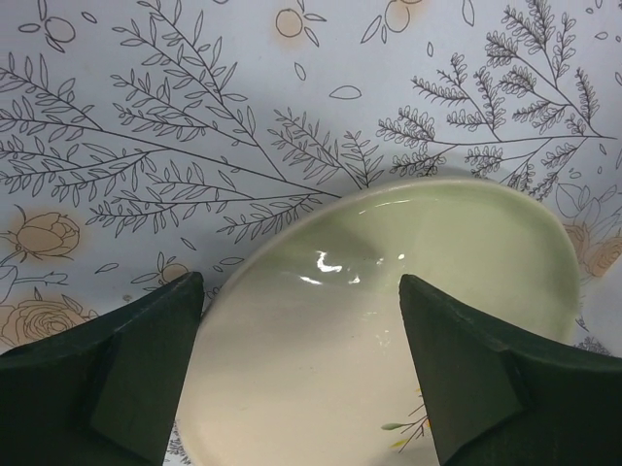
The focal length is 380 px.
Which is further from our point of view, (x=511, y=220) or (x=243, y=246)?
(x=511, y=220)

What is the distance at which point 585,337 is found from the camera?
0.241 metres

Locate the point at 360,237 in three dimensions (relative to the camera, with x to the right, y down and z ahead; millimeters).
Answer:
(23, 0, 156)

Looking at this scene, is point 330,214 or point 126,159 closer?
point 126,159

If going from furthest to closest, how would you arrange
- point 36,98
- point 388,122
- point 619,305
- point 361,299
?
point 619,305, point 361,299, point 388,122, point 36,98

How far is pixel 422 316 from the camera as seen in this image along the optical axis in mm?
124

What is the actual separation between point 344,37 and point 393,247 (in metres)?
0.083

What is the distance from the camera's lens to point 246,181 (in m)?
0.138

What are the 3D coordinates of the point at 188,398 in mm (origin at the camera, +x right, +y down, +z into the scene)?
(-51, 72, 168)

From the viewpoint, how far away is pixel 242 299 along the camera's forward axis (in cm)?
15.4

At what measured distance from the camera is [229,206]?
0.141 meters

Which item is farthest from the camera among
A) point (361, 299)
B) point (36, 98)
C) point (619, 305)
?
point (619, 305)

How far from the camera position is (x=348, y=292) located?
167 millimetres

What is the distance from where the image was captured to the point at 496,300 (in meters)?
0.196

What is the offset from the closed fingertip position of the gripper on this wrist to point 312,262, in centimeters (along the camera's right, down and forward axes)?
(0.5, -0.7, 0.6)

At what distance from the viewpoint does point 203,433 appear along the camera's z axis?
0.181 m

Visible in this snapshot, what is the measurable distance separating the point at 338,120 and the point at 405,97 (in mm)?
27

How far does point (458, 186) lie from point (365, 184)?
38mm

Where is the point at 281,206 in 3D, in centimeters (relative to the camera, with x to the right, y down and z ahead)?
(-0.8, -1.2, 14.6)

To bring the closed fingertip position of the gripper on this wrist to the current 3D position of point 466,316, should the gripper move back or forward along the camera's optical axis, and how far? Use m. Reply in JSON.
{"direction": "back", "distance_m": 0.050}

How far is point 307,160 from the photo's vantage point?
140 mm

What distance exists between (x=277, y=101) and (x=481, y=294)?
0.139 metres

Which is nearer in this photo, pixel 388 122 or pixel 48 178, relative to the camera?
pixel 48 178

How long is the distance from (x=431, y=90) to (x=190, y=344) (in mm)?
130

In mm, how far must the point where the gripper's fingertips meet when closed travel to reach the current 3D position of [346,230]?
28

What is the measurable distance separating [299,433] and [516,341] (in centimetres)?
15.4

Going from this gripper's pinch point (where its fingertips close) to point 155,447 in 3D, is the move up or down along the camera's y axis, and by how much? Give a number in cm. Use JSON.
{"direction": "down", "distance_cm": 4.1}
